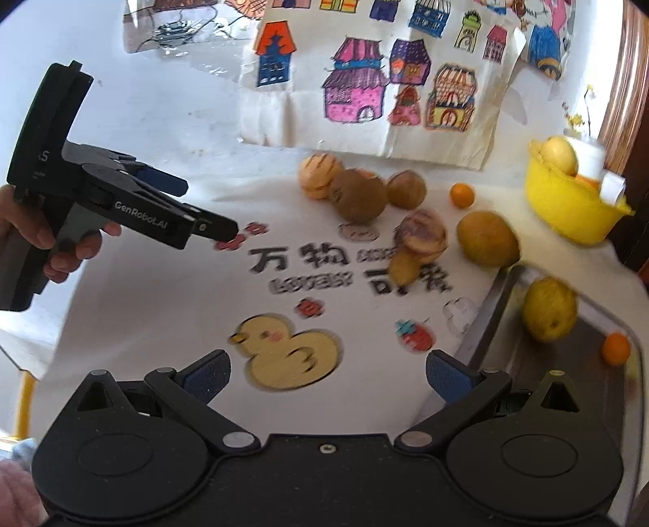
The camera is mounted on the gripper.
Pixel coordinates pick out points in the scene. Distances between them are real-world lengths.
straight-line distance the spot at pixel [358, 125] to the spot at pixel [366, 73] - 0.07 meters.
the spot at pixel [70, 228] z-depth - 0.15 meters.
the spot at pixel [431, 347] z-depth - 0.20 meters.
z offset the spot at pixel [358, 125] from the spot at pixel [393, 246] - 0.05 meters.
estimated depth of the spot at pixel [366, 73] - 0.30 meters.
